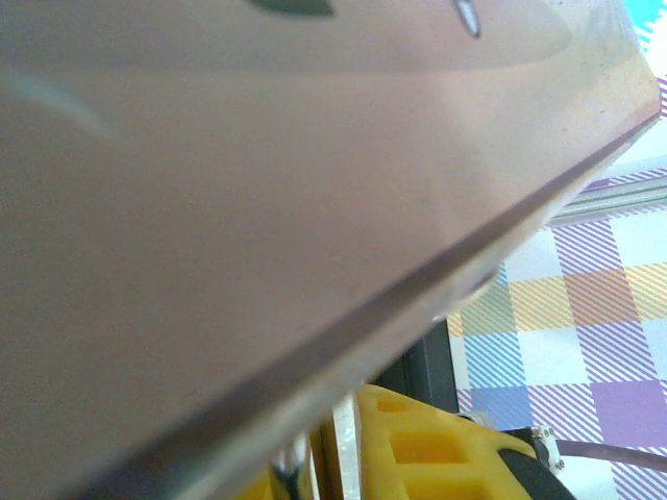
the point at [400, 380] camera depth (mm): 415
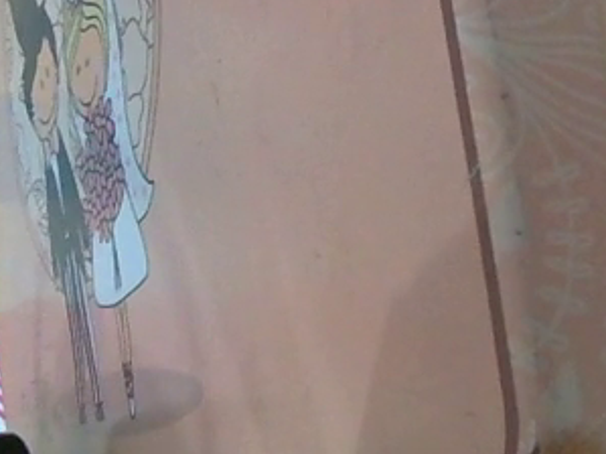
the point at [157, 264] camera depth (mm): 137
